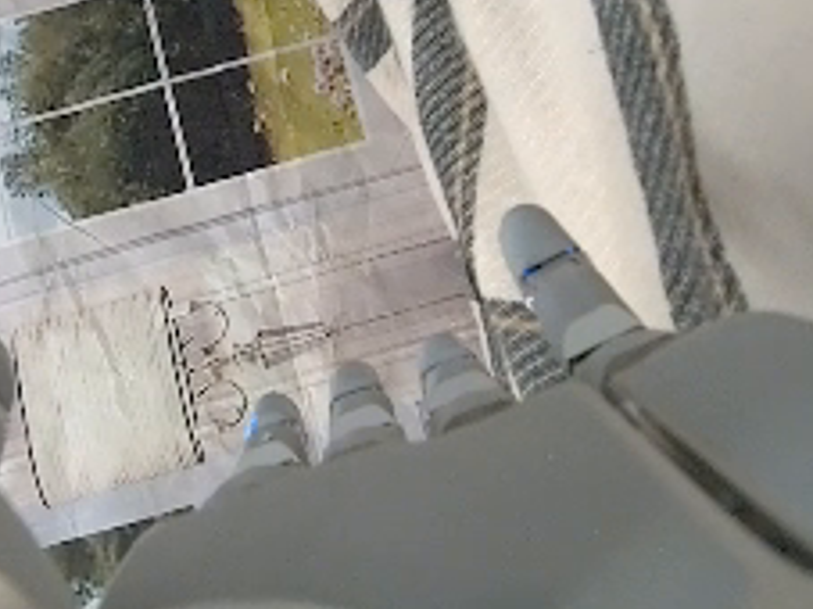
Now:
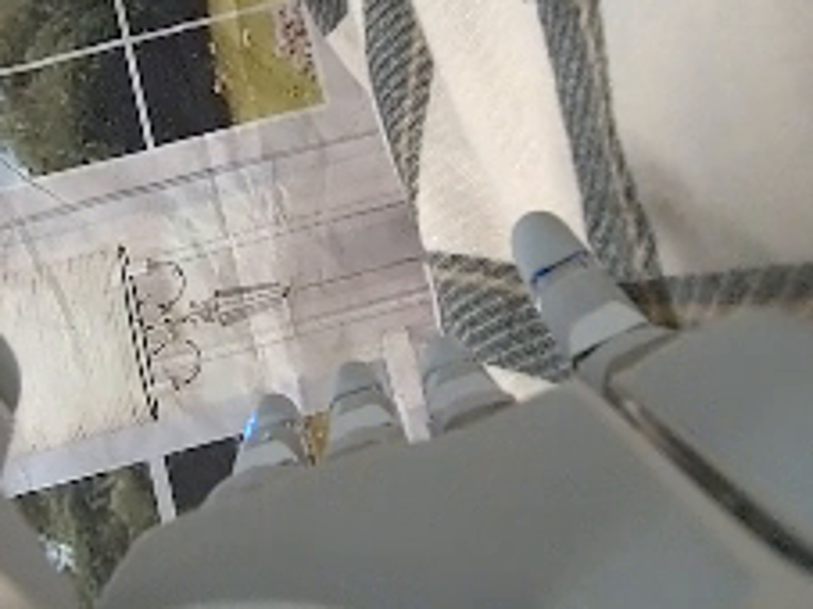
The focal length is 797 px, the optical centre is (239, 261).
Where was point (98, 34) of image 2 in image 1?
[137, 76]
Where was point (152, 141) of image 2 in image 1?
[193, 181]
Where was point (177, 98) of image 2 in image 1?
[217, 138]
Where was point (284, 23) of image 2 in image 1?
[323, 60]
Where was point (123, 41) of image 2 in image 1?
[162, 82]
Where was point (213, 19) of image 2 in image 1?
[251, 58]
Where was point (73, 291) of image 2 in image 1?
[116, 334]
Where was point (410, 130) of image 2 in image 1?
[464, 174]
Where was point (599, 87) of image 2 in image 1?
[680, 143]
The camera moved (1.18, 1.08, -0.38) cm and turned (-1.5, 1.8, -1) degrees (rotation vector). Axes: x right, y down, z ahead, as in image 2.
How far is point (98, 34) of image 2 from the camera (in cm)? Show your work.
Match in image 1: (137, 76)
Lens distortion: small, but non-square pixels can throw off triangulation
Depth: about 56.4 cm
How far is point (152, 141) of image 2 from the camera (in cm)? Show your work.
Match in image 1: (193, 181)
Lens distortion: small, but non-square pixels can throw off triangulation
Depth: about 55.3 cm
